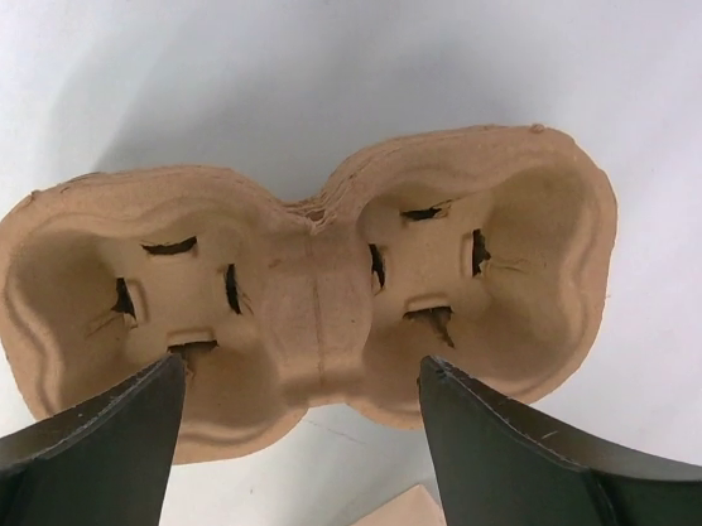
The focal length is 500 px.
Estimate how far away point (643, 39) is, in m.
0.221
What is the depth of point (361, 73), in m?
0.213
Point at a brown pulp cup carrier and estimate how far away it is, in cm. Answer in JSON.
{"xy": [453, 245], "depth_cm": 20.8}
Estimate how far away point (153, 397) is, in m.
0.119
